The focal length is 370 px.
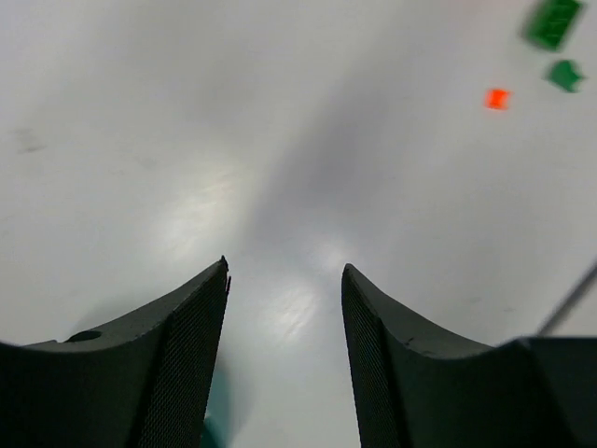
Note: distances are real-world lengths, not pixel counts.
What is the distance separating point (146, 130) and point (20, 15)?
135 millimetres

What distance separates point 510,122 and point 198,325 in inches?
14.87

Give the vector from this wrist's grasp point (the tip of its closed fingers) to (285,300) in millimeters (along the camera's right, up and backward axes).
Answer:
(-5, -56, -216)

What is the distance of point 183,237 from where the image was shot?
0.35m

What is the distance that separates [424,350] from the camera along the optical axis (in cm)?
6.5

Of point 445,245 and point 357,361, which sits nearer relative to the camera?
point 357,361

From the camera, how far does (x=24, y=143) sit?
320 millimetres

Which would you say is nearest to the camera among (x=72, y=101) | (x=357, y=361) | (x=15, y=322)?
(x=357, y=361)

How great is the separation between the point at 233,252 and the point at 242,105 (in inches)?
5.42

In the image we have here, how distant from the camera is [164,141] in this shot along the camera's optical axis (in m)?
0.33

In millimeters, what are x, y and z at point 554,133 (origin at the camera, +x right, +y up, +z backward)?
(265, 95, -371)

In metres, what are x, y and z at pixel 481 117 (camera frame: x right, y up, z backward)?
(0.184, 0.109, -0.361)

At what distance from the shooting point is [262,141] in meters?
0.34

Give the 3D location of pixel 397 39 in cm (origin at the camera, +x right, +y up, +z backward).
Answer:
(9.5, 17.6, -34.1)

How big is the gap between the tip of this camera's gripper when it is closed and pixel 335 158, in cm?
22.2

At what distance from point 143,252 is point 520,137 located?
1.282 ft

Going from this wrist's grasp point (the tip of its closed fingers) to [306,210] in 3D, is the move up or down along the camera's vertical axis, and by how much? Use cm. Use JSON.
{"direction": "up", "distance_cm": 3.3}

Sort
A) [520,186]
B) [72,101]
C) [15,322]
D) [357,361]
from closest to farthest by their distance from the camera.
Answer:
[357,361] < [72,101] < [15,322] < [520,186]

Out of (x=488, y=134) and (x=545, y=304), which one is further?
(x=545, y=304)

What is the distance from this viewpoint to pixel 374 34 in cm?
33.8

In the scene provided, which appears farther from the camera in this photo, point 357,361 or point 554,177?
point 554,177

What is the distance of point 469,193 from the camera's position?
1.216ft

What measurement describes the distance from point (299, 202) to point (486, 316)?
24.0 cm

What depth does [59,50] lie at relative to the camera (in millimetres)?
312

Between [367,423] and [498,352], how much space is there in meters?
0.07

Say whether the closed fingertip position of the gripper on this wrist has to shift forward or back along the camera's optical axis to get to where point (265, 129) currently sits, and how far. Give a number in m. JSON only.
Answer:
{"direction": "forward", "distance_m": 0.191}

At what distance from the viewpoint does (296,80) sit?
0.34 meters
